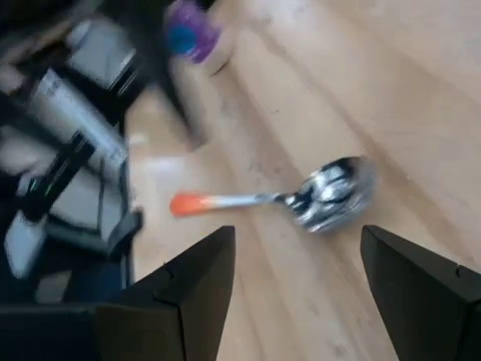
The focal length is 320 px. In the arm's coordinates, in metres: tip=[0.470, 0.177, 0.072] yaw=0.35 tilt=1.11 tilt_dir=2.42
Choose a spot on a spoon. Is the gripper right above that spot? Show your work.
Spoon: pixel (332, 197)
Where the gripper would land: (388, 277)
Gap right in the picture ≈ -0.012 m
Gap up in the picture ≈ 0.038 m
Picture right, in the arm's axes = (cos(yaw), sin(yaw)) = (cos(0.35), sin(0.35)) = (0.939, 0.343)
Picture up, in the arm's axes = (-sin(yaw), cos(yaw)) = (-0.343, 0.939)
Move = gap right · picture right + gap up · picture up = -0.012 · (0.939, 0.343) + 0.038 · (-0.343, 0.939) = (-0.024, 0.032) m
Target = tip + move = (0.470, 0.177) + (-0.024, 0.032) = (0.446, 0.209) m
Length of the move = √((-0.024)² + 0.032²) = 0.040 m
Lined up (within 0.02 m)? 0.040 ≥ 0.02, so no
